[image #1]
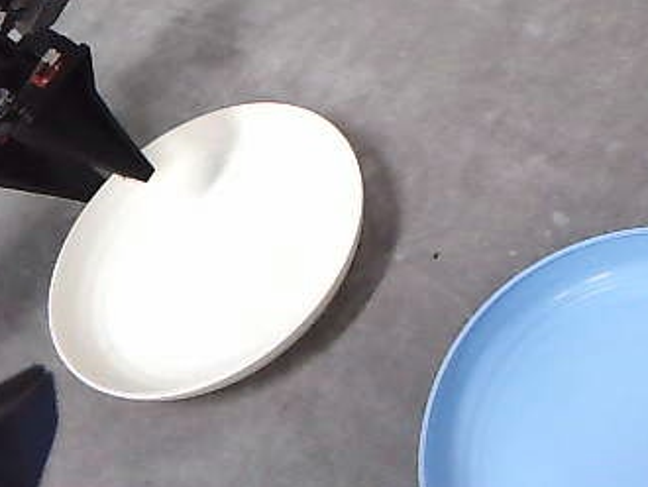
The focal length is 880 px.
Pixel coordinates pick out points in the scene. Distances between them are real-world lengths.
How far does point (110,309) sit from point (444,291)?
201 mm

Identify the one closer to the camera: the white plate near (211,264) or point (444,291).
Point (444,291)

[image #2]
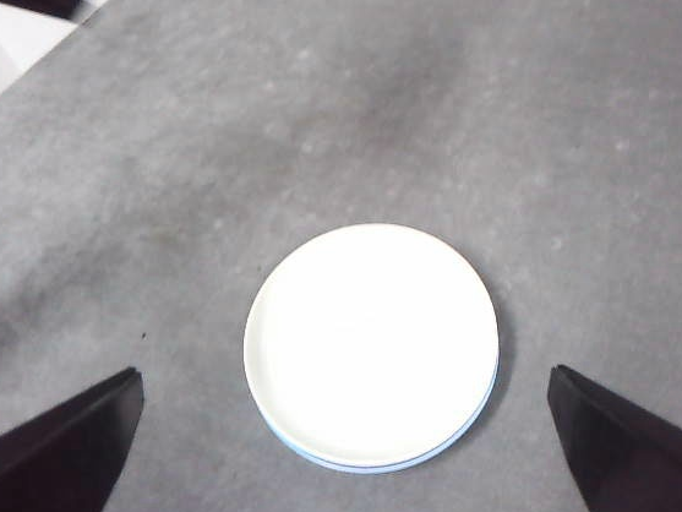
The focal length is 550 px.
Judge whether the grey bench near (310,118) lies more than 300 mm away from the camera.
Yes

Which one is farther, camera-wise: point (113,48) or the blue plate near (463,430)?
Point (113,48)

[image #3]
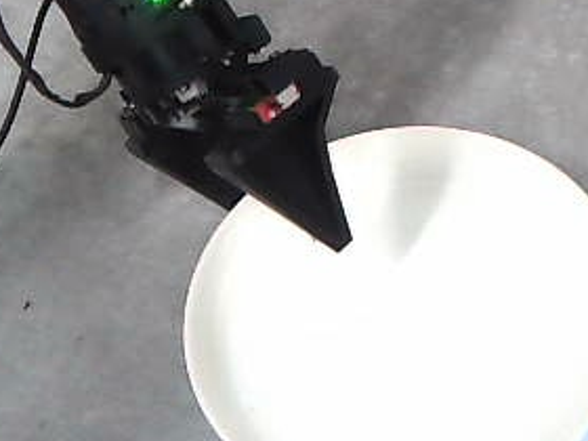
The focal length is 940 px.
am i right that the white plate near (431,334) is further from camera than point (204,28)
Yes

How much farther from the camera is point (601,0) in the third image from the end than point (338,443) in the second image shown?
95 mm

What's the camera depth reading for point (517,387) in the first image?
400 mm

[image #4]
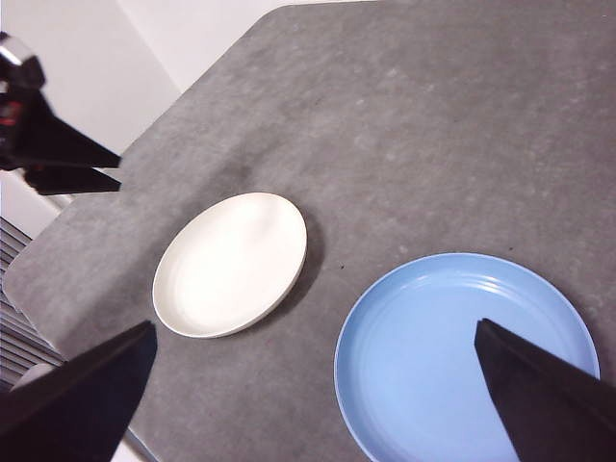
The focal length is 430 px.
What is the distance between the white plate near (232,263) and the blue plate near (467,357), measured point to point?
289 mm

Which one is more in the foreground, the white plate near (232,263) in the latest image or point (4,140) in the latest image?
Point (4,140) in the latest image

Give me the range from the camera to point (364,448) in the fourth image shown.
333 mm

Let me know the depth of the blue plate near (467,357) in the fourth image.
362 mm

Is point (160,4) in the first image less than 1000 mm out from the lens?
Yes

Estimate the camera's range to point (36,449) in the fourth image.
78 mm

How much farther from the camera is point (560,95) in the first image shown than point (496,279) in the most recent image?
104 mm

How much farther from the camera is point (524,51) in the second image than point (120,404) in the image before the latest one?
169 mm

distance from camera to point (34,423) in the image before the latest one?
483 mm

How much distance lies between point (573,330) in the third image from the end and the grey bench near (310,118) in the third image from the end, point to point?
377 mm

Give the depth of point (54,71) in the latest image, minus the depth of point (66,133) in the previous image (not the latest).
580 mm

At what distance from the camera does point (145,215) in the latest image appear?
659 mm

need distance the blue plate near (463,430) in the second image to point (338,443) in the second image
93 mm

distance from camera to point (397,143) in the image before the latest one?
486 mm

